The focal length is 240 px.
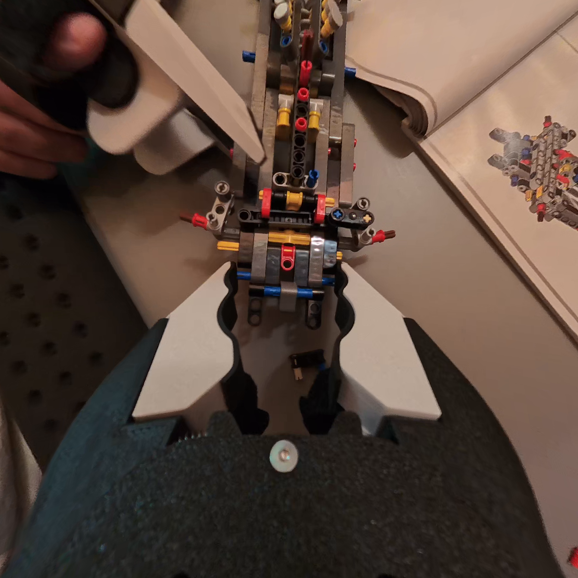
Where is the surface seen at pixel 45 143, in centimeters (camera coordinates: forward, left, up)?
(13.2, 13.3, 8.0)

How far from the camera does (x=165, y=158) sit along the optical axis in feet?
0.498

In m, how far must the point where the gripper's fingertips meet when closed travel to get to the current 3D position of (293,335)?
0.049

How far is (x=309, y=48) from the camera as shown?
0.417 ft

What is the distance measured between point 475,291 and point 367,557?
169mm

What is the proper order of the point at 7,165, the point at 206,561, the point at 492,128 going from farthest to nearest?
1. the point at 492,128
2. the point at 7,165
3. the point at 206,561

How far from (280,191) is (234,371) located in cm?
9.8

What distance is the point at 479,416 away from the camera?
0.060 m

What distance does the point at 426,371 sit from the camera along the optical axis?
7.2 cm

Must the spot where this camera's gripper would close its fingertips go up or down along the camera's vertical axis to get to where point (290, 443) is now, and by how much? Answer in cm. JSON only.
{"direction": "down", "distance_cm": 4.8}

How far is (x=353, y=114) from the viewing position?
0.166 metres

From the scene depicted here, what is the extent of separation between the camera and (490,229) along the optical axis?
15.6 centimetres

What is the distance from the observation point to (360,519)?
0.136 ft

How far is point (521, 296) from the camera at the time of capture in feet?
0.518

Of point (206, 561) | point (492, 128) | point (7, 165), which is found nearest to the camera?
point (206, 561)

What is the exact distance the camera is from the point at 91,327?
0.153 meters

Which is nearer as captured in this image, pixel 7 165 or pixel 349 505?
pixel 349 505

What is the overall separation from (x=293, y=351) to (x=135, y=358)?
0.348ft

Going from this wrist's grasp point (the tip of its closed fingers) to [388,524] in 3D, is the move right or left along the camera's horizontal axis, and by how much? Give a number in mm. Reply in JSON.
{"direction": "right", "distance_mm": 18}

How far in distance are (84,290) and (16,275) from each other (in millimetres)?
45

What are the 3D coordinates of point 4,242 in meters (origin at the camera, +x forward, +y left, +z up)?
(0.156, 0.183, 0.030)

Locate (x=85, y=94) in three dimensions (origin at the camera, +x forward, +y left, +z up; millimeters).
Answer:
(104, 88, 83)

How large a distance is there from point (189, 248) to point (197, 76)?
9.9 cm

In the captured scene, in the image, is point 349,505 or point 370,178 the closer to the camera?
point 349,505

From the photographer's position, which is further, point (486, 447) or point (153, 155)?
point (153, 155)

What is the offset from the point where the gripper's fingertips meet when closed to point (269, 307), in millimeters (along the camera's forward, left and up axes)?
(14, 13, -28)

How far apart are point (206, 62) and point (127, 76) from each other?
1.29 inches
